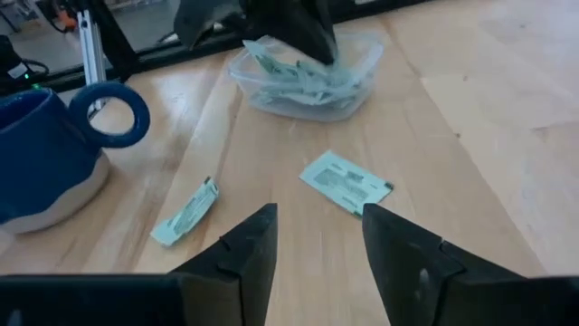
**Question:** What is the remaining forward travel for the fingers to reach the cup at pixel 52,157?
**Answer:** 0.124 metres

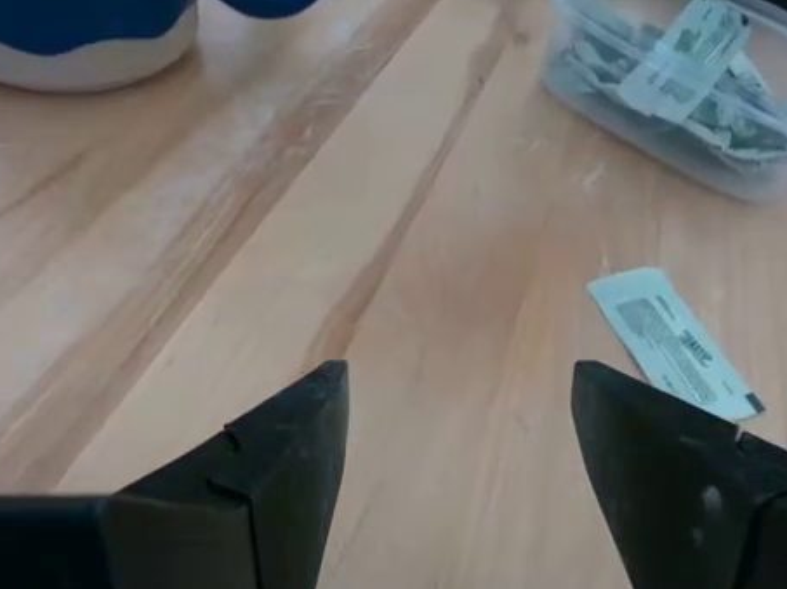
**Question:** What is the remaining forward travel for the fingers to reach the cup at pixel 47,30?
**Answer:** 0.116 metres

